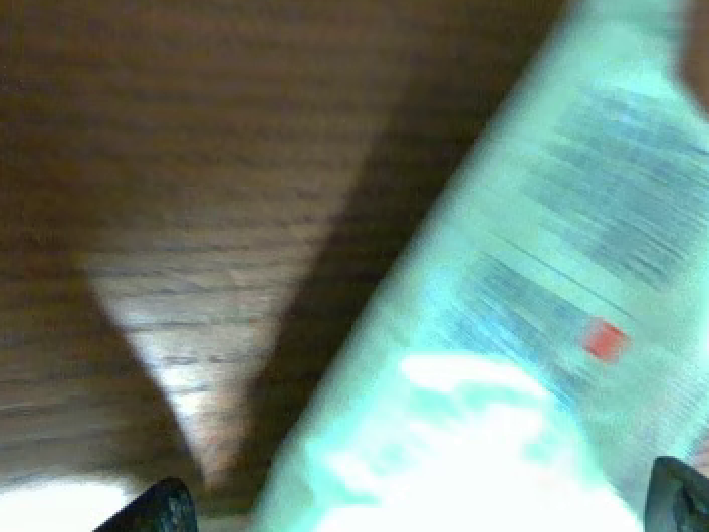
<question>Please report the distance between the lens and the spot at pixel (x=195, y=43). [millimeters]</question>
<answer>Around 83 mm</answer>
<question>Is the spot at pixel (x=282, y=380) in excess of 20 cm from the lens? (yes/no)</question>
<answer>No</answer>
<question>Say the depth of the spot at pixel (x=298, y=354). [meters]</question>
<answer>Around 0.105 m</answer>
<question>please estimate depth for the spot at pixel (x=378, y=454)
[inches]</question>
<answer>Around 4.0 in</answer>
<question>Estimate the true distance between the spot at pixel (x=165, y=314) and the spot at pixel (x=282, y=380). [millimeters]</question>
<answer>Around 22 mm</answer>
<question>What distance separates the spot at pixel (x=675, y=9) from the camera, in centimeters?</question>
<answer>Around 11.1 cm</answer>
